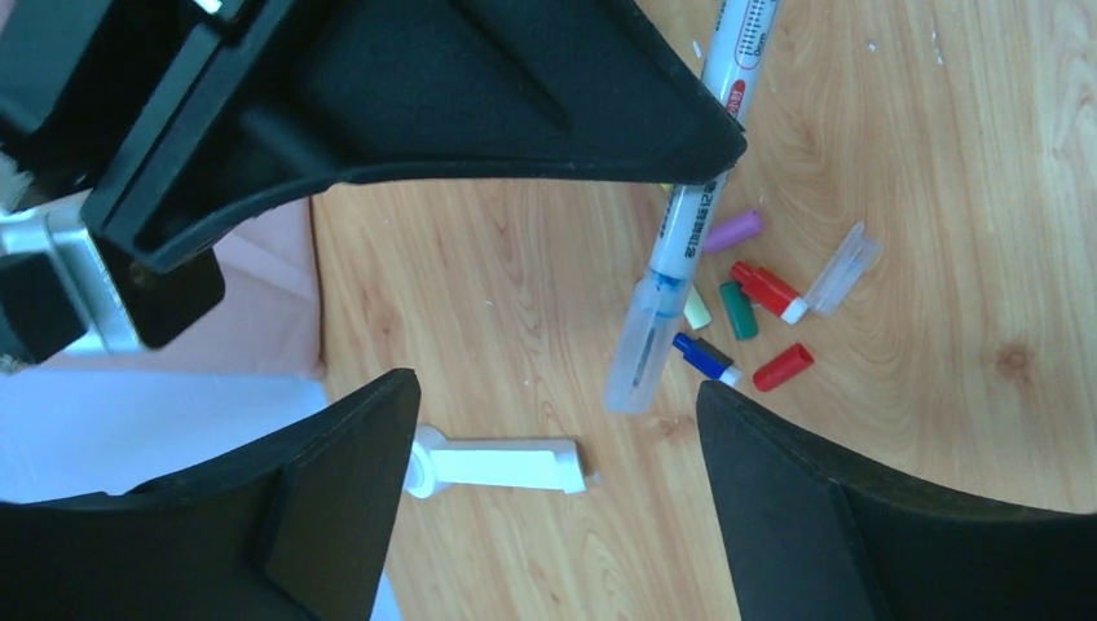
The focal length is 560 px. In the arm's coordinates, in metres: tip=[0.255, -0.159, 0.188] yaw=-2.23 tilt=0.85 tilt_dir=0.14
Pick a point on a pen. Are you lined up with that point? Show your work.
Pen: pixel (630, 378)
Going straight down, the gripper lands at: (783, 271)
Gap right in the image ~ 0.017 m, ignoring height (the point only appears left of the landing spot because of the viewpoint)
Gap up in the image ~ 0.003 m
Image right, in the arm's axes = (cos(yaw), sin(yaw)) = (cos(-2.23), sin(-2.23)) = (-0.612, -0.790)
Image up, in the arm's axes = (-sin(yaw), cos(yaw)) = (0.790, -0.612)
Move = gap right * image right + gap up * image up = 0.017 * (-0.612, -0.790) + 0.003 * (0.790, -0.612) = (-0.008, -0.015) m
Goal = tip + move = (0.255, -0.159) + (-0.008, -0.015) = (0.247, -0.174) m
Length of the move = sqrt((-0.008)**2 + (-0.015)**2) = 0.017 m
Lined up (within 0.02 m)? 0.017 < 0.02, so yes
